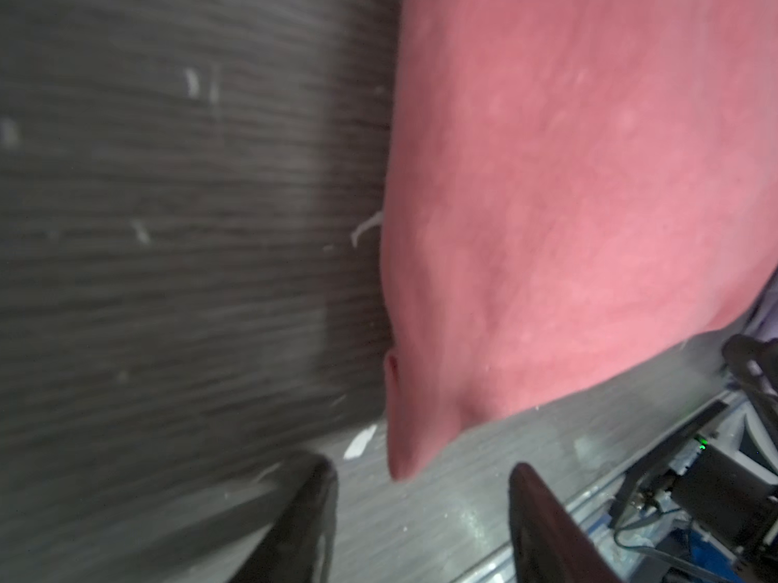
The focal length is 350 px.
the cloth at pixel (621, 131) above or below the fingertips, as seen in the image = above
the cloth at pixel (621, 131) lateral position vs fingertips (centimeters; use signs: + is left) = -3.6
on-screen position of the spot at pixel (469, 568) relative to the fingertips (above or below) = below
